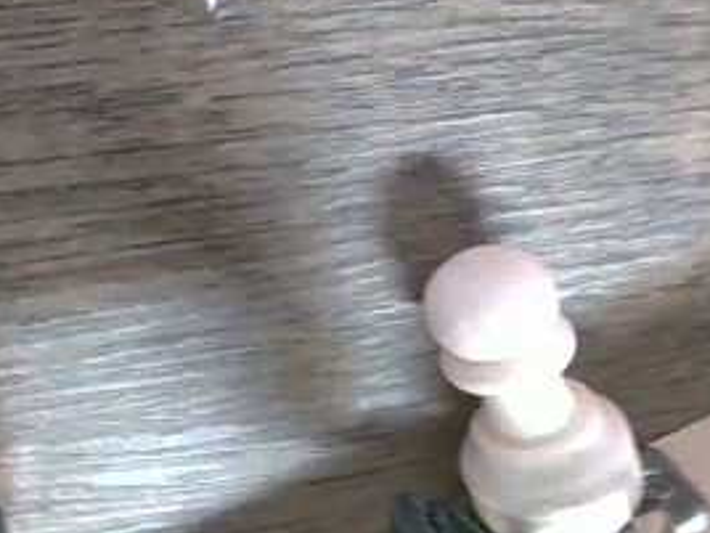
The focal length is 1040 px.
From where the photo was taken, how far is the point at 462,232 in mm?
102

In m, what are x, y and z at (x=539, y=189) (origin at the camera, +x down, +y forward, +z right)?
(-0.007, 0.102, 0.017)

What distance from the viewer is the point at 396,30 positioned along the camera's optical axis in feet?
0.298

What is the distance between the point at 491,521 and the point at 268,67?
0.049 metres

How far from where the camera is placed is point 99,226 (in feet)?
0.298

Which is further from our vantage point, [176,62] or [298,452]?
[298,452]

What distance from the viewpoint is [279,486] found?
109 millimetres

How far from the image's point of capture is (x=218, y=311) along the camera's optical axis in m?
0.098

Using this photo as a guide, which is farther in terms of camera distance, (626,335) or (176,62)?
(626,335)

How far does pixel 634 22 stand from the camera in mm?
97

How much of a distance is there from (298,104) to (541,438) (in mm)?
38

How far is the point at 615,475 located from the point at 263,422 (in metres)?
0.033

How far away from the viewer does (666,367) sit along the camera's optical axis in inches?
4.55

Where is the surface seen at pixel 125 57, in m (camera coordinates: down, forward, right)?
(-0.018, 0.085, -0.019)

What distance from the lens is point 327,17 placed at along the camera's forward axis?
89 millimetres

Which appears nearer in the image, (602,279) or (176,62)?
(176,62)

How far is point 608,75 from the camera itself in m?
0.099

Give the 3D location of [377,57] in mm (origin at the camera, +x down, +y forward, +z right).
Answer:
(-18, 91, 2)

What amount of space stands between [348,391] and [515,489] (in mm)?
18

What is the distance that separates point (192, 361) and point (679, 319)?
5.1cm
